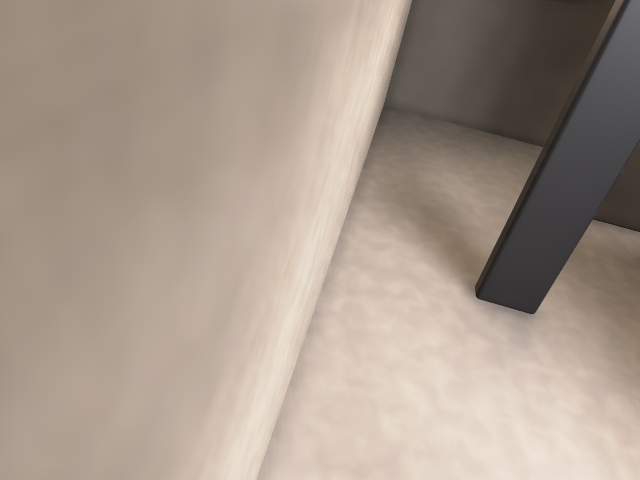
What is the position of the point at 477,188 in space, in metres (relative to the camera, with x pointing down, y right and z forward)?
(-0.166, 0.509, 1.608)

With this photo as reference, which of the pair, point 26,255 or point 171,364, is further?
point 171,364

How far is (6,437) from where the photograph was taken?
74 millimetres

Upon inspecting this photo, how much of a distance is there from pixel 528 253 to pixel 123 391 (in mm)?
1047

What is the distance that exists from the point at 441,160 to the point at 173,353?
1.683 metres

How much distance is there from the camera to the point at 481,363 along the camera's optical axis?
3.213ft

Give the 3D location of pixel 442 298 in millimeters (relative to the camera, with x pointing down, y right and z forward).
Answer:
(132, 276, 1120)

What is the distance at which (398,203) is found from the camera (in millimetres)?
1431

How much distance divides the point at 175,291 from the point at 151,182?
0.042 m

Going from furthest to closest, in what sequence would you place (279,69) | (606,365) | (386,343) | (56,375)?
(606,365)
(386,343)
(279,69)
(56,375)

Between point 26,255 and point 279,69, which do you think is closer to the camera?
point 26,255

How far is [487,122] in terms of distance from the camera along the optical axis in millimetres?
2026

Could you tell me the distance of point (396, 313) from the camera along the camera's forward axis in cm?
105.0

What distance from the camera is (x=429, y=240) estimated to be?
130.4 centimetres

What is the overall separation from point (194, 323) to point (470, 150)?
1.837 meters

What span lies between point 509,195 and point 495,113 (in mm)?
541

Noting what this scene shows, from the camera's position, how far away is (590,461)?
84.2cm

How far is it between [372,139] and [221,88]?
1688 mm

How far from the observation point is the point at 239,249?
19.2 cm

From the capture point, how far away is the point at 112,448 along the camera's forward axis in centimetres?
11.8

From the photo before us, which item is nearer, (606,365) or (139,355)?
(139,355)

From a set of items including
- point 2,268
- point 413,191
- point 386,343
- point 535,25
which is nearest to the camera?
point 2,268

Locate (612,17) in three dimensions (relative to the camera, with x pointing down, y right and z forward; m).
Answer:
(-0.357, 0.470, 0.799)
